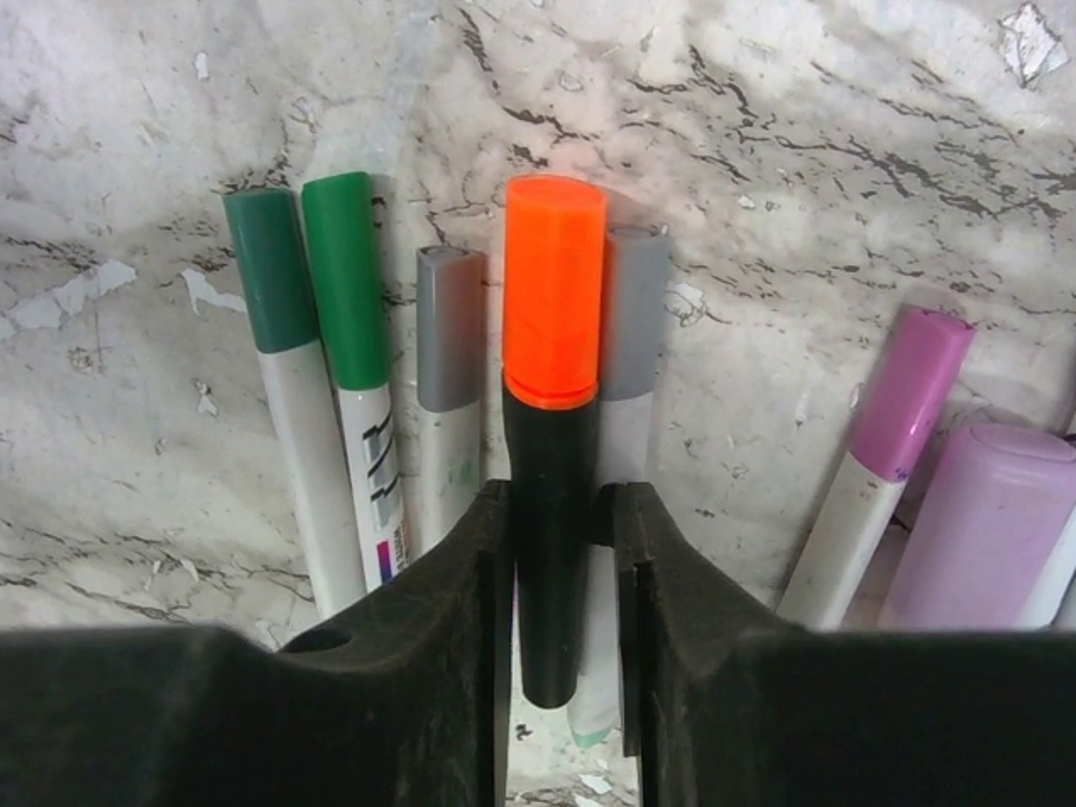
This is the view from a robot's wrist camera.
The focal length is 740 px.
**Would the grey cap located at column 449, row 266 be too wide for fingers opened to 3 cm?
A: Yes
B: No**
B: No

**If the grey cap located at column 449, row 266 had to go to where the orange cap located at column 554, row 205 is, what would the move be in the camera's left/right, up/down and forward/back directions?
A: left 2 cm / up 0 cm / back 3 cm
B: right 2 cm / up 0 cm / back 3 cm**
B: right 2 cm / up 0 cm / back 3 cm

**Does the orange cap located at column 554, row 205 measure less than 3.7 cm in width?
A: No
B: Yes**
B: Yes

